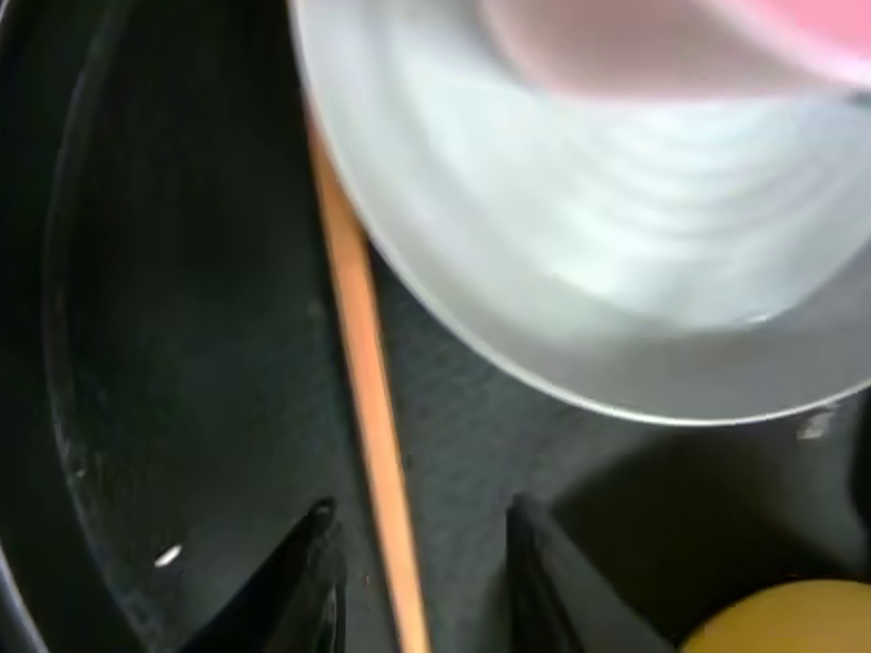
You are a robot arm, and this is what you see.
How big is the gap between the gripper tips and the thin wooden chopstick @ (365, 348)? 6.4 centimeters
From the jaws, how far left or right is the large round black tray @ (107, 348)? Left: 7.5 centimeters
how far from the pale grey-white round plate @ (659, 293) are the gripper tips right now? 9.5 centimeters
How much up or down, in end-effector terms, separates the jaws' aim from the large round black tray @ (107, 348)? Up: 0.1 centimeters
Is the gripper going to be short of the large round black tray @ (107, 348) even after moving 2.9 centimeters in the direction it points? Yes
